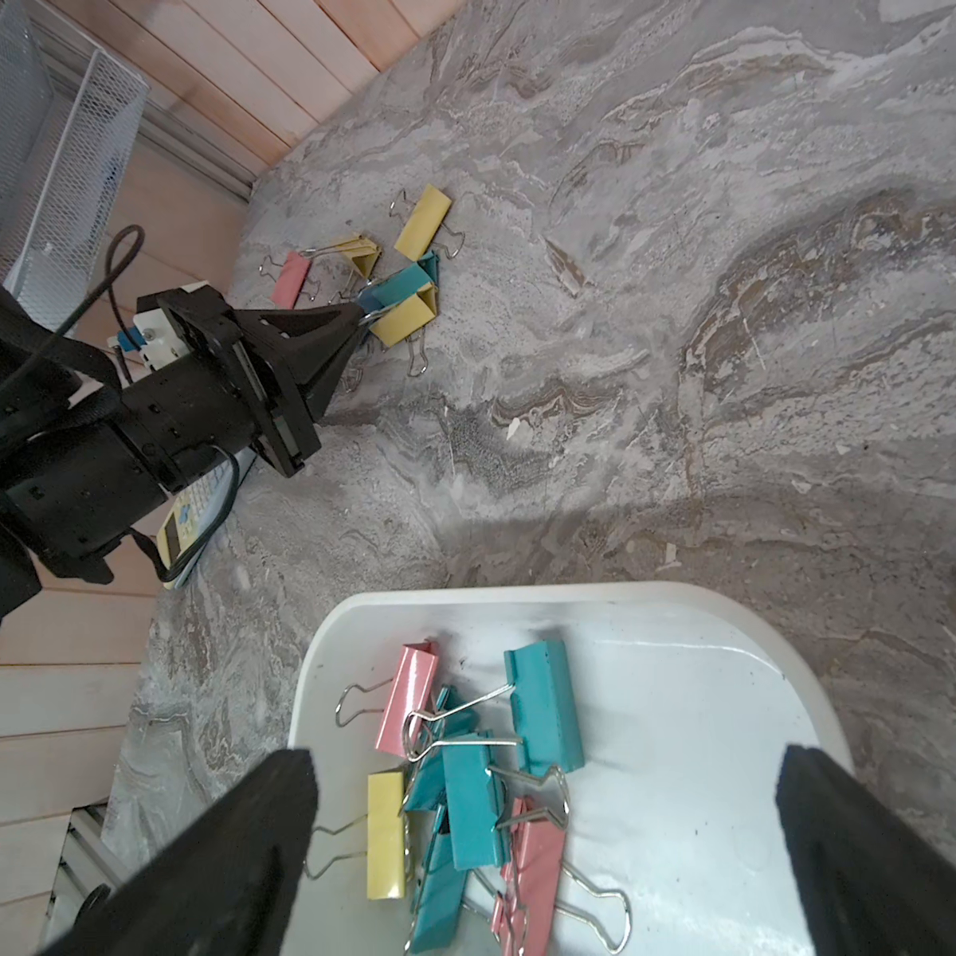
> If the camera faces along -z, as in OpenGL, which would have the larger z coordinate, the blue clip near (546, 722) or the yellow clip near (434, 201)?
The blue clip.
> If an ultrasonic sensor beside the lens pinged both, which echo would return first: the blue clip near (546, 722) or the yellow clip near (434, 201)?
The blue clip.
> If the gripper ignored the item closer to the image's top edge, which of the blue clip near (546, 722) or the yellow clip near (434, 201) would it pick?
The blue clip.
